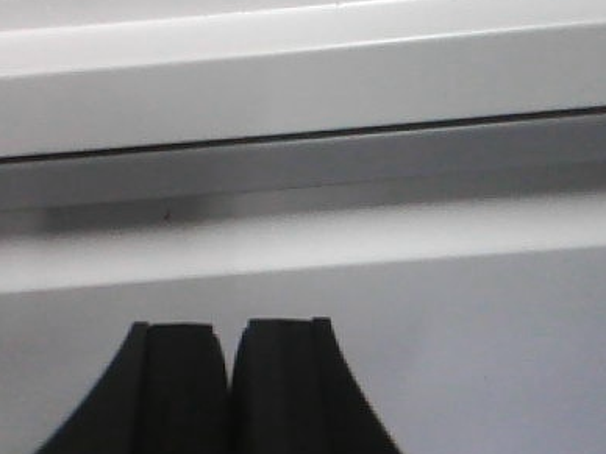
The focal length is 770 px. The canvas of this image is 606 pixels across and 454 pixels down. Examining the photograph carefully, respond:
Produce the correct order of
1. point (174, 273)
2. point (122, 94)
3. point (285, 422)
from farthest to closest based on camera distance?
1. point (174, 273)
2. point (122, 94)
3. point (285, 422)

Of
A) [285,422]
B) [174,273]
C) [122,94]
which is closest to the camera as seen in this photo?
[285,422]

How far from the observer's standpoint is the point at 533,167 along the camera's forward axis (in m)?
0.209

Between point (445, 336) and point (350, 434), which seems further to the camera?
point (445, 336)

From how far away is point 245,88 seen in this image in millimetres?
176

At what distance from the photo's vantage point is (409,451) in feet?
0.856

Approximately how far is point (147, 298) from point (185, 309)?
0.011 metres

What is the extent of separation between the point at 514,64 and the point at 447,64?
0.052 ft

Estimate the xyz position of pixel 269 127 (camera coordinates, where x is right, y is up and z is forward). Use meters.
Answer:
(-0.008, 0.024, 0.183)

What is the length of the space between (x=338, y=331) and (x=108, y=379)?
131mm

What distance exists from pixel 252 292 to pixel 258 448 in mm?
130

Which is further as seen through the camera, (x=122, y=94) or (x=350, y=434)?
(x=122, y=94)

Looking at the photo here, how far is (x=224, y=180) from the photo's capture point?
0.193 metres

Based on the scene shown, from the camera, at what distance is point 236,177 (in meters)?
0.193

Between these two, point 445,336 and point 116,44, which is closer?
point 116,44

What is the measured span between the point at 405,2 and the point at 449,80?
2.4 centimetres

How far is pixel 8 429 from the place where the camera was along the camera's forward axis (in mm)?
239

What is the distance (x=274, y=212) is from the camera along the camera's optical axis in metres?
0.212

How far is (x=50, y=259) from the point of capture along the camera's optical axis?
20.8 centimetres

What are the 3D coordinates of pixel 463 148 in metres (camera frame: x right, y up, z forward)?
(0.040, 0.020, 0.196)

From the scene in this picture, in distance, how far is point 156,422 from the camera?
3.57 inches

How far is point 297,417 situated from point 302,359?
13 millimetres

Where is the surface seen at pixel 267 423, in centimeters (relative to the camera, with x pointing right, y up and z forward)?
(-0.4, -2.2, 8.8)
